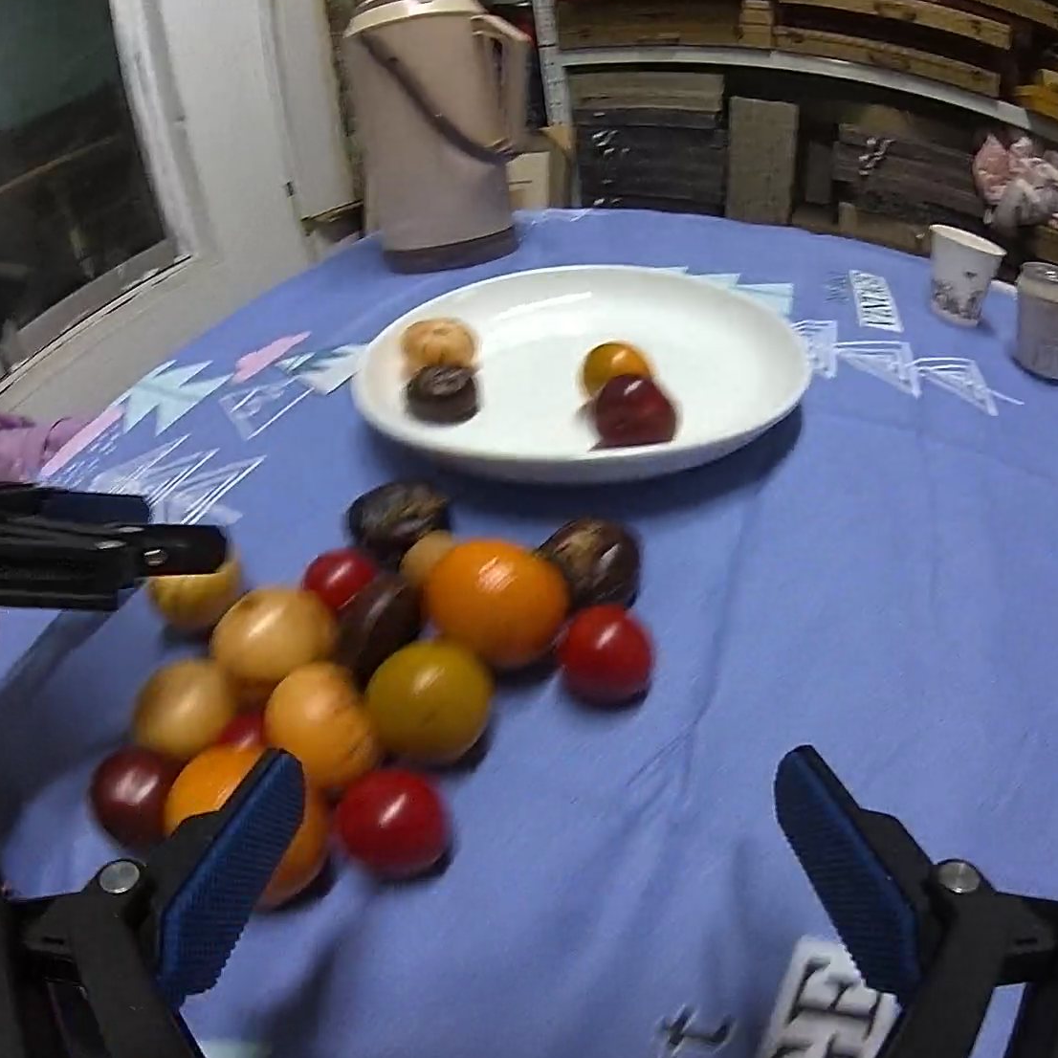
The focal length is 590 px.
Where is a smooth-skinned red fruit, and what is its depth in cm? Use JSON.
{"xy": [607, 653], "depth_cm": 17.7}
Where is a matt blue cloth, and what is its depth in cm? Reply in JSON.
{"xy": [883, 632], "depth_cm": 19.5}
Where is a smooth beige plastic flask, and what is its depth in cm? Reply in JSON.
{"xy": [438, 135], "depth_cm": 43.6}
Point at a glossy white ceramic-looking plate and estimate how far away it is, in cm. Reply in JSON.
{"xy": [749, 384], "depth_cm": 30.6}
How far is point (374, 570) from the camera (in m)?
0.22
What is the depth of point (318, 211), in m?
1.37
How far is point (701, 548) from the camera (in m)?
0.23
